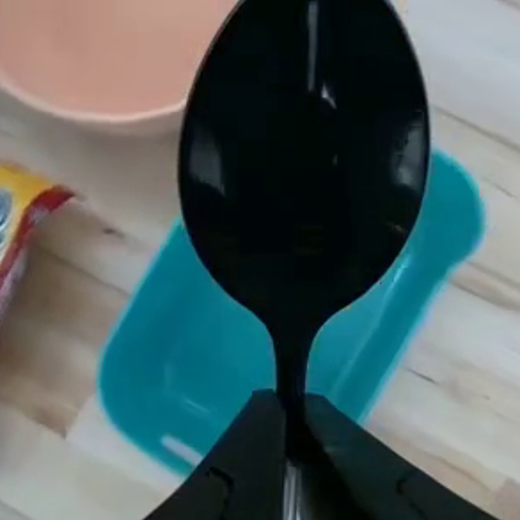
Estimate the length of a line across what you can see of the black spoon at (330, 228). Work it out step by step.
True size ≈ 3.7 cm
Endpoints: (187, 228), (410, 228)
Size in the image = 410 − 187 = 223 px
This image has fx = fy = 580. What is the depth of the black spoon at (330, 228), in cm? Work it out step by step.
Distance from the camera = focal length × true size / size in the image = 580 × 3.7 / 223 = 9.6 cm
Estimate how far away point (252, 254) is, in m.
0.10
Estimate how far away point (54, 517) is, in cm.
28.5
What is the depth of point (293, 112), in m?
0.09
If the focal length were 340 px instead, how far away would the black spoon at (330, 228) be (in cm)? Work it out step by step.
Distance from the camera = focal length × true size / size in the image = 340 × 3.7 / 223 = 5.6 cm
